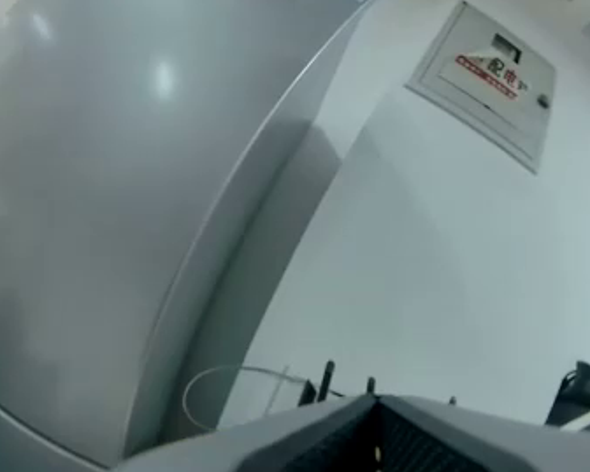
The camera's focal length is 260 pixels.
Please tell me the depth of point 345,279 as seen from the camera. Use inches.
20.5 in
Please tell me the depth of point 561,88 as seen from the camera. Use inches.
22.1 in
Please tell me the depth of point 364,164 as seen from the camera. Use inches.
21.9 in
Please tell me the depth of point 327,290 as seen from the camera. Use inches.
20.6 in
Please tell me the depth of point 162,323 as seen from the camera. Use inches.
10.1 in
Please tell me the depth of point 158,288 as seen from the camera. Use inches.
9.7 in
